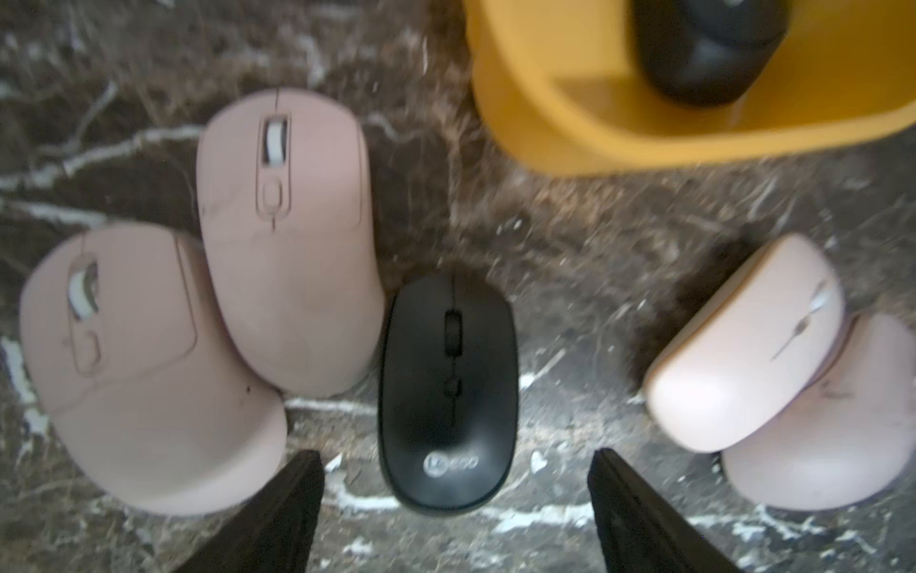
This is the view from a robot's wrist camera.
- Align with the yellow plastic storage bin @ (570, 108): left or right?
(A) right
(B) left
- A
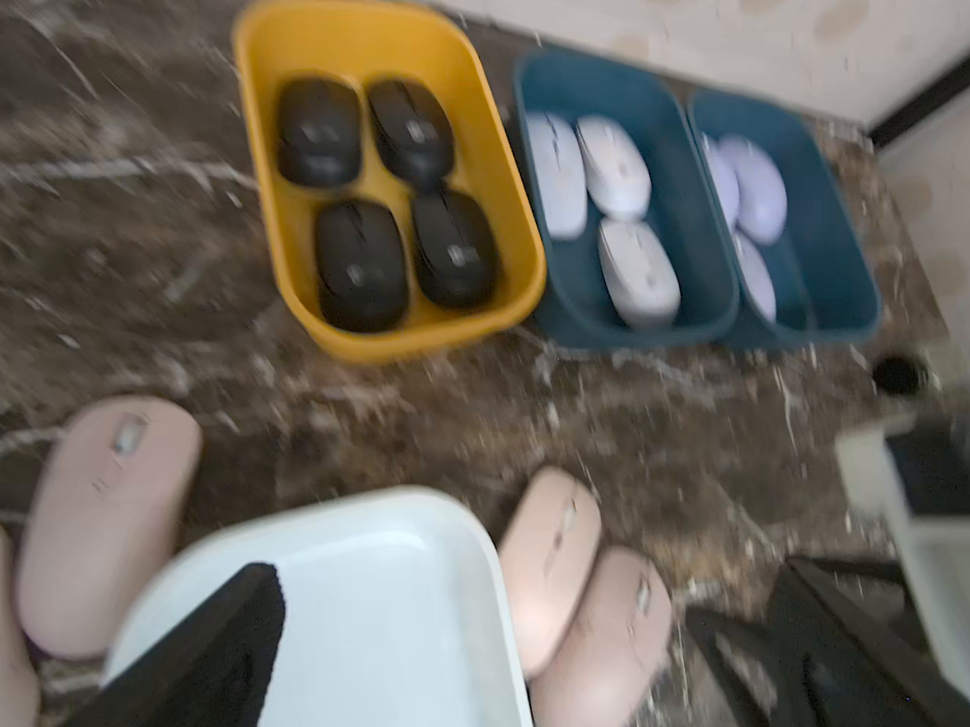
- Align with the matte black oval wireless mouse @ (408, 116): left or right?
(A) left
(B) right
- A
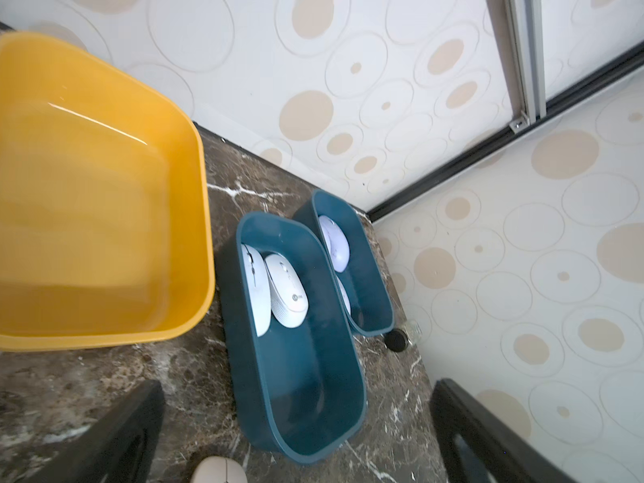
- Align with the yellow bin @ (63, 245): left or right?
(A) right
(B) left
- B
